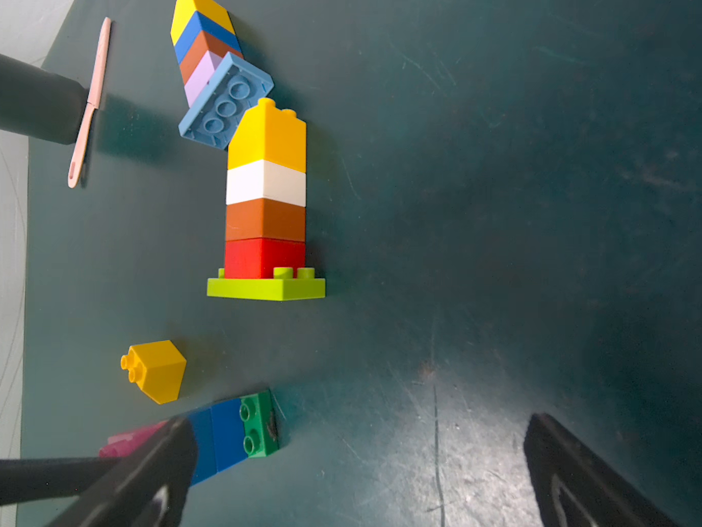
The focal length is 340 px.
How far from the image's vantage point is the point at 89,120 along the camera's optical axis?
42.9cm

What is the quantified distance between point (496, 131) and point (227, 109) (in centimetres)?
17.8

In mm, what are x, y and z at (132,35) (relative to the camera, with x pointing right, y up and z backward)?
(-249, 242, -375)

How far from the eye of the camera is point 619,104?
0.12m

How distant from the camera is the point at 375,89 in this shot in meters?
0.18

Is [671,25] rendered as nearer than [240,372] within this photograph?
Yes

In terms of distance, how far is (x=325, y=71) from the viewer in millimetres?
199

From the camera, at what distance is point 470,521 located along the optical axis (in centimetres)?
14.2

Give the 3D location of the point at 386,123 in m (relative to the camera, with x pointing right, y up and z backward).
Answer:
(0.018, 0.068, -0.173)

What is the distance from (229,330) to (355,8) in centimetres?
20.4

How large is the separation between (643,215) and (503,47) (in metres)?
0.08

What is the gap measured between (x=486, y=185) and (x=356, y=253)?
70mm

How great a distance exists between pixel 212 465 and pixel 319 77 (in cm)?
21.3

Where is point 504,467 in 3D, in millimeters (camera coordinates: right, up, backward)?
(59, -72, -135)

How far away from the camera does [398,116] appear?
169 mm

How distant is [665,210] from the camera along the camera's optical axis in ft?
0.36

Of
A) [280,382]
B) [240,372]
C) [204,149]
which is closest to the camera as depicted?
[280,382]

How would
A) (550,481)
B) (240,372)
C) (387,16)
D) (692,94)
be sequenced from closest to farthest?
(550,481), (692,94), (387,16), (240,372)

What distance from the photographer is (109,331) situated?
35.5cm

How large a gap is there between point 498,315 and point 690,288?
0.06 meters

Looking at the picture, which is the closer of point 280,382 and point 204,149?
point 280,382

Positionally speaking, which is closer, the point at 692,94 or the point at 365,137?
the point at 692,94

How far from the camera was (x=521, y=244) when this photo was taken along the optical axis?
0.13 metres
